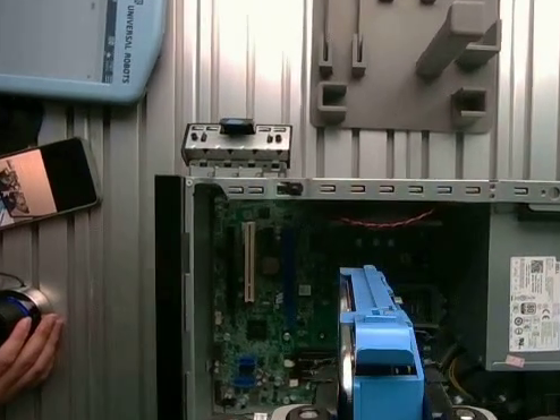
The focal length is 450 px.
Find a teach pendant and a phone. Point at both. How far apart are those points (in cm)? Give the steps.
Teach pendant: at (60, 10), depth ≈ 45.8 cm
Phone: at (32, 186), depth ≈ 48.2 cm
Offset in the image plane ≈ 18.5 cm
Depth offset = 48.2 - 45.8 = 2.4 cm
Total distance = √(offset in the image plane² + depth offset²) = √(18.5² + 2.4²) = 18.7 cm
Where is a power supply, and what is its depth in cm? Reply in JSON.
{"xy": [535, 305], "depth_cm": 36.0}
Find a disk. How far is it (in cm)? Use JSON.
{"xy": [378, 378], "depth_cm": 13.2}
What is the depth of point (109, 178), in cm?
49.5
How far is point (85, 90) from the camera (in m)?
0.458
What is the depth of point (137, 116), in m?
0.495
